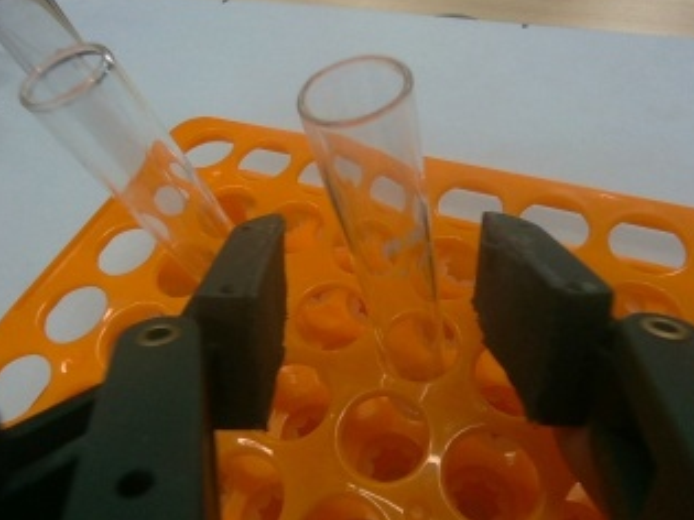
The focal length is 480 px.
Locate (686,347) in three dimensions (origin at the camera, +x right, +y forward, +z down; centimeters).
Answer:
(4.5, 6.3, 1.2)

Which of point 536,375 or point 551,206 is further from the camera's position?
point 551,206

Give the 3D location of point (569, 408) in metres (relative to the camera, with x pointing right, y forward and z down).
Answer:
(0.035, 0.075, 0.023)

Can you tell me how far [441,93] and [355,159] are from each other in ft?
0.647

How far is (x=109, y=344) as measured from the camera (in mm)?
124

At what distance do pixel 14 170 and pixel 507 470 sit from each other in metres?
0.274

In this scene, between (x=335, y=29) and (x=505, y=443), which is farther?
(x=335, y=29)

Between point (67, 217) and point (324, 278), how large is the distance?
0.163 m

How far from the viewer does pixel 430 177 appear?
5.59 inches

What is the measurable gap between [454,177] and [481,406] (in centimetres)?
6.8

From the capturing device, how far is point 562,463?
93 mm

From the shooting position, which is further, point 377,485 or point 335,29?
point 335,29

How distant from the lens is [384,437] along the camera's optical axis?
101mm

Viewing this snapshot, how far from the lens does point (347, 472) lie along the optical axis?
0.318 ft

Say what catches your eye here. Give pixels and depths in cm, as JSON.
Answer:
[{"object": "orange rack", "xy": [655, 267], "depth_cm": 11.8}]

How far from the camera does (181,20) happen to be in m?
0.323

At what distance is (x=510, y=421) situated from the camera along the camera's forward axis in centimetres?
9.9

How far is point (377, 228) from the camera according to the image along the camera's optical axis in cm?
7.4
